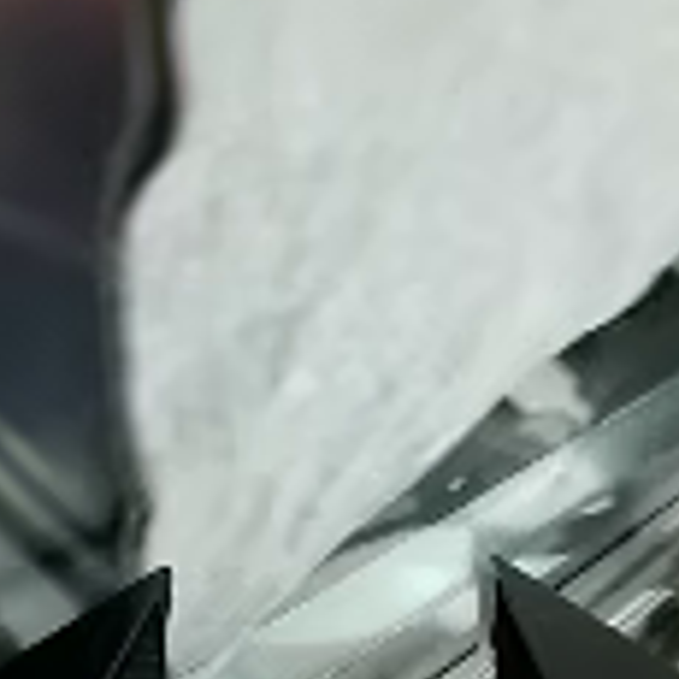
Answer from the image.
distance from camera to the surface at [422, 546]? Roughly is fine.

35 cm

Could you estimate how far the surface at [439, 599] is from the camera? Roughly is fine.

38 cm

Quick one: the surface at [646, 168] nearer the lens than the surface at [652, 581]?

yes

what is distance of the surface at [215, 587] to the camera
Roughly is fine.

27 cm

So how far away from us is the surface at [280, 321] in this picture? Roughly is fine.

22 cm

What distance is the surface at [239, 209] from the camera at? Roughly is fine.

20 cm

